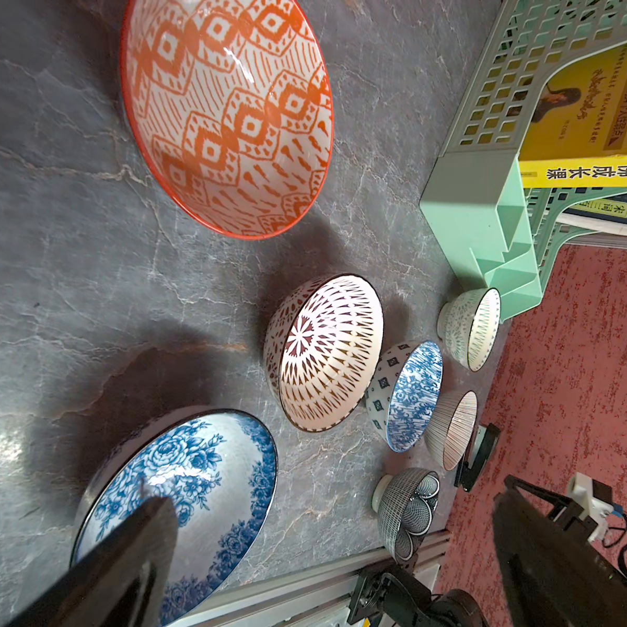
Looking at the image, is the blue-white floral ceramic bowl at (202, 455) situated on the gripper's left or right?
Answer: Left.
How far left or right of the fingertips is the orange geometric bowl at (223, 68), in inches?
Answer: 2.4 inches to the left, approximately.
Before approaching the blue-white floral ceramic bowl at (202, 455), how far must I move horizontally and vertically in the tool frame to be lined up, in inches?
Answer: It's 3.5 inches to the left and 4.1 inches down.
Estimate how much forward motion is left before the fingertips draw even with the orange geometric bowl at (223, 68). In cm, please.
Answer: That'd be 17.6 centimeters.
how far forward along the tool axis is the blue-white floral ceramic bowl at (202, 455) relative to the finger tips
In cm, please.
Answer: Roughly 11.3 centimeters ahead of the tips.
